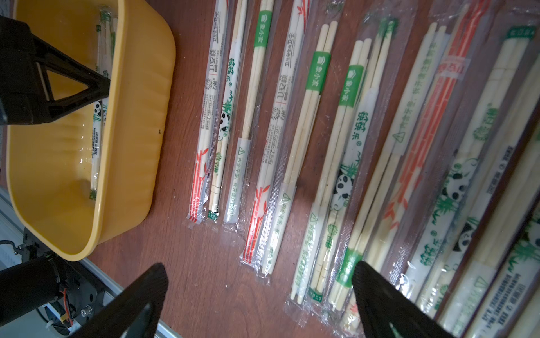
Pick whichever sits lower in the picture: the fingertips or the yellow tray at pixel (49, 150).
The fingertips are lower in the picture.
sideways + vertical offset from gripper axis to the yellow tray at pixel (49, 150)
Translate 26.4 centimeters left and 0.1 centimeters up.
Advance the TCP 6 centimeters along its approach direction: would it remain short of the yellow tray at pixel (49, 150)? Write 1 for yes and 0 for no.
1
